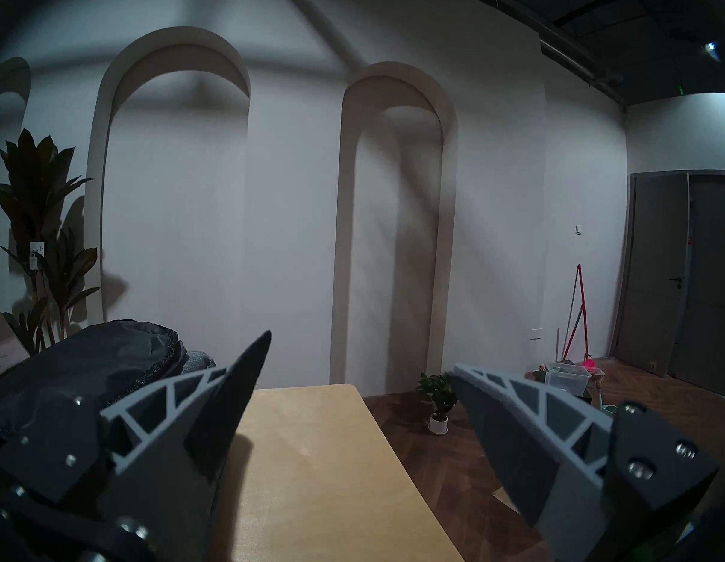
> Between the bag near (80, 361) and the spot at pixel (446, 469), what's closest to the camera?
That's the bag near (80, 361).
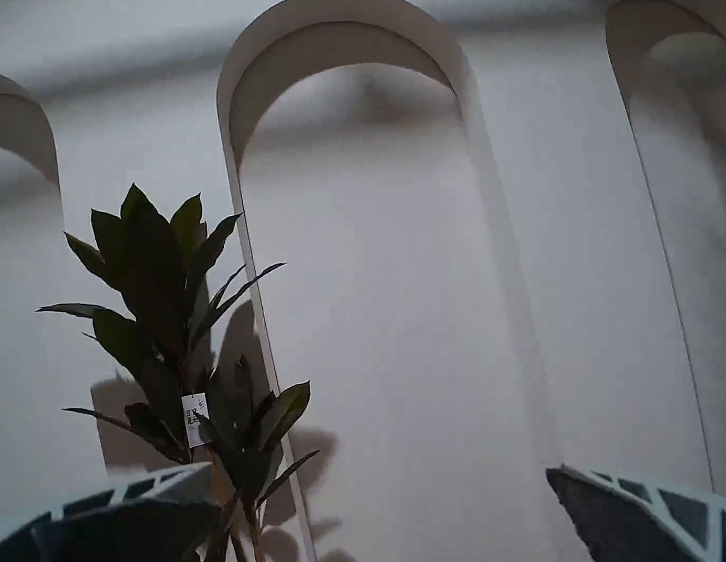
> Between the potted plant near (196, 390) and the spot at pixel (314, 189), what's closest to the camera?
That's the potted plant near (196, 390).
